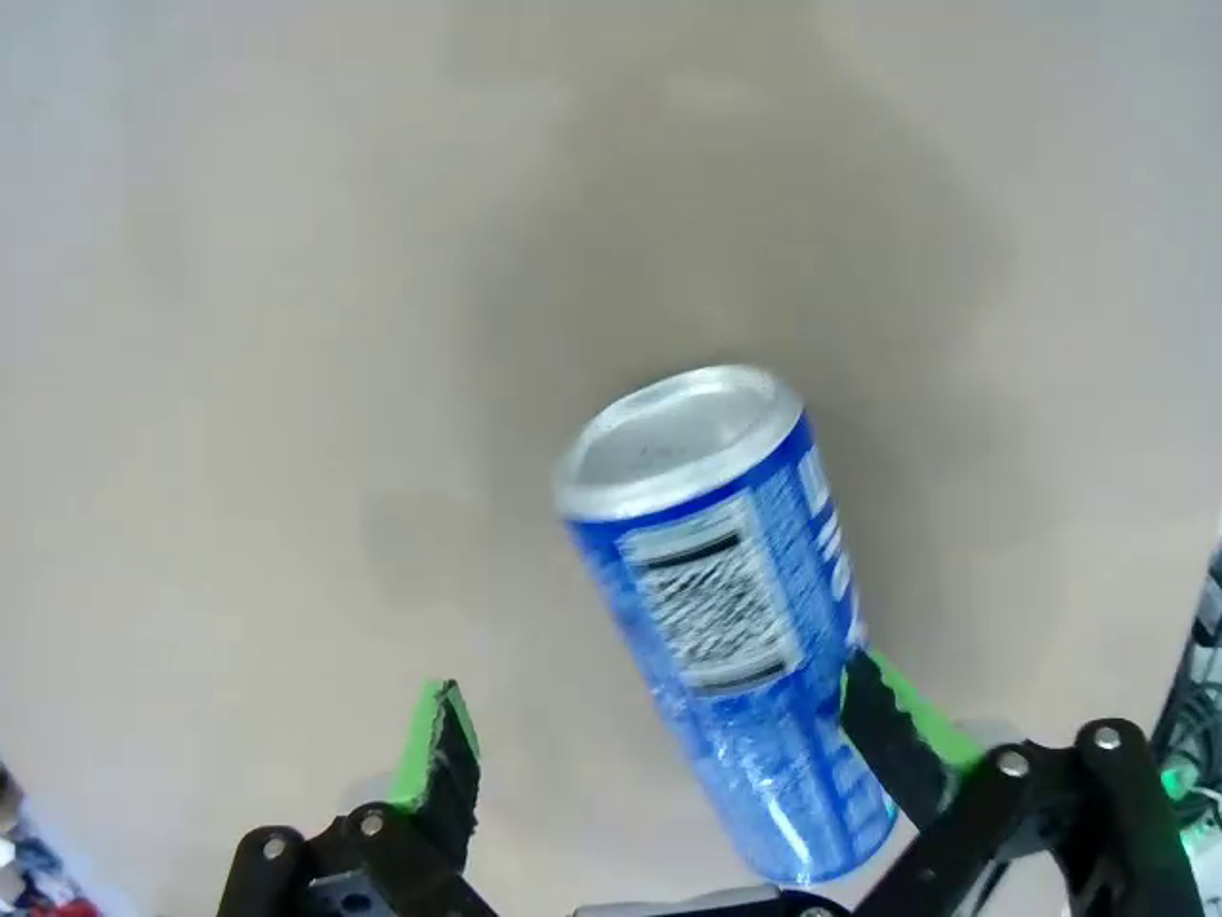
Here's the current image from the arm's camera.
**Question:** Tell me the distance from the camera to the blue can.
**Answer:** ~11.9 cm

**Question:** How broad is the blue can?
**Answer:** ~4.5 cm

